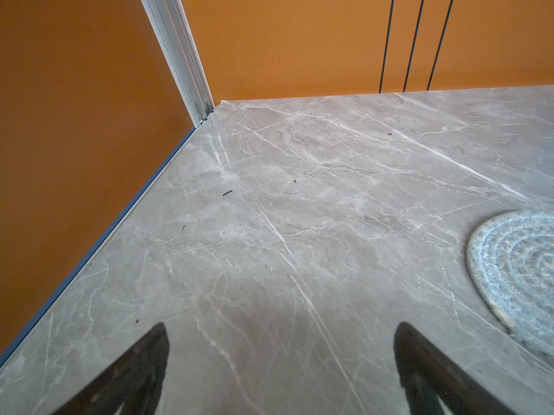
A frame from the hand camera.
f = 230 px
To be in line with the grey coaster at (x=543, y=260), the fingertips should slide 19 cm right.
In the gripper's forward direction, the gap from the tips to the grey coaster at (x=543, y=260) measures 7 cm.
